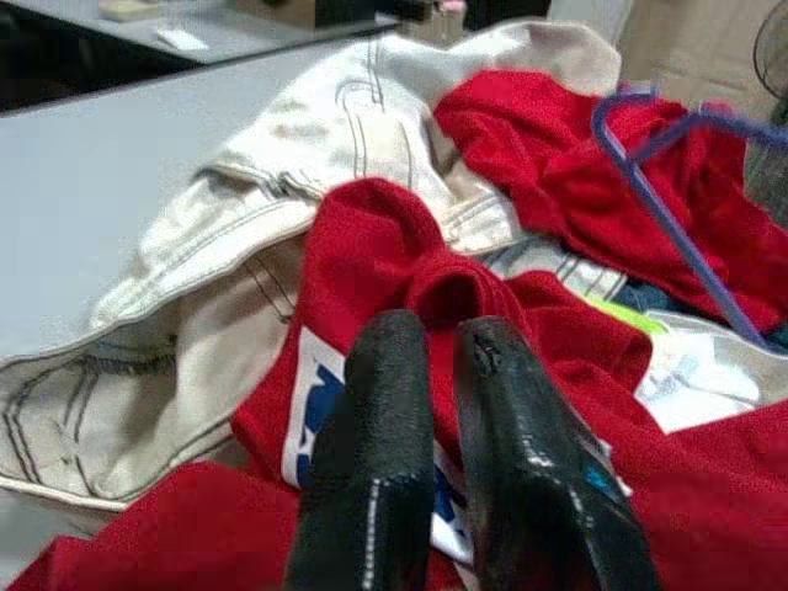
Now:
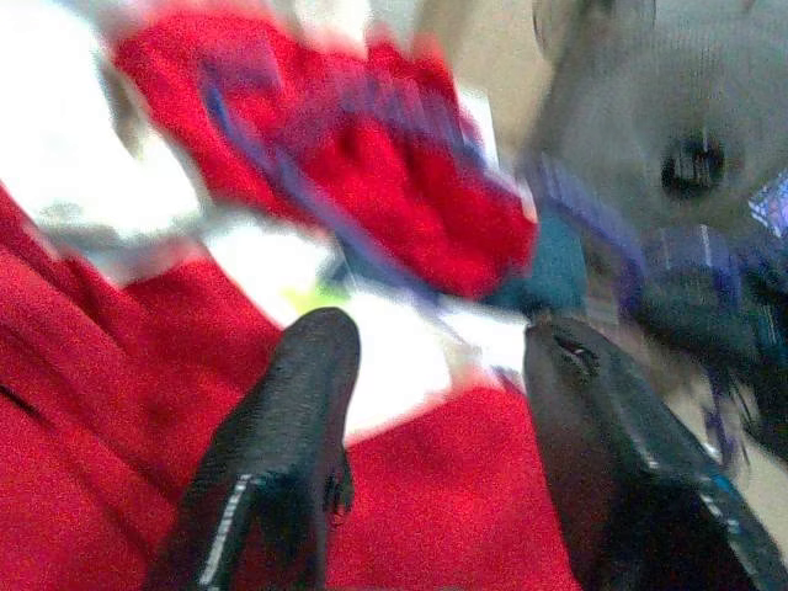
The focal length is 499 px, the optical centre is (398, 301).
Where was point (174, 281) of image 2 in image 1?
[528, 290]
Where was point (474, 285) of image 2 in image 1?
[754, 325]
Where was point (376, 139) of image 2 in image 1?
[660, 182]
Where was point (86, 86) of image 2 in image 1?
[415, 133]
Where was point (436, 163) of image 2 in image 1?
[723, 206]
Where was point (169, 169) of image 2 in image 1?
[483, 200]
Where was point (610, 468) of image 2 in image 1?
on the gripper
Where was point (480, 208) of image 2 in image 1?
[768, 252]
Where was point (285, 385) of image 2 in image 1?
on the gripper
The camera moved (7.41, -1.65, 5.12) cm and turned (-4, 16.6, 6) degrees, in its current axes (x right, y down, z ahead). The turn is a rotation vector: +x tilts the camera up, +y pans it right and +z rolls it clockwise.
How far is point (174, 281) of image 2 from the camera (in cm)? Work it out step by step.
Match in image 1: (528, 290)
Lens distortion: small
With the camera's turn undone = (528, 290) rotated by (4, -16.6, -6) degrees = (377, 250)
Disparity in x = 377 - 174 = 203 px
Pixels from centre = 377 - 398 = -21 px
Depth = (focal length * move right - pixels from centre * move ahead) / disparity = (499 * 7.41 - (-21) * 5.12) / 203 = (3697.59 - (-107.52)) / 203 = 3805.11 / 203 = 18.7 cm
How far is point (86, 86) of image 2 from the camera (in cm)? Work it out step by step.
Match in image 1: (415, 133)
Lens distortion: small
With the camera's turn undone = (415, 133) rotated by (4, -16.6, -6) degrees = (245, 93)
Disparity in x = 245 - 86 = 159 px
Pixels from centre = 245 - 398 = -153 px
Depth = (focal length * move right - pixels from centre * move ahead) / disparity = (499 * 7.41 - (-153) * 5.12) / 159 = (3697.59 - (-783.36)) / 159 = 4480.95 / 159 = 28.2 cm
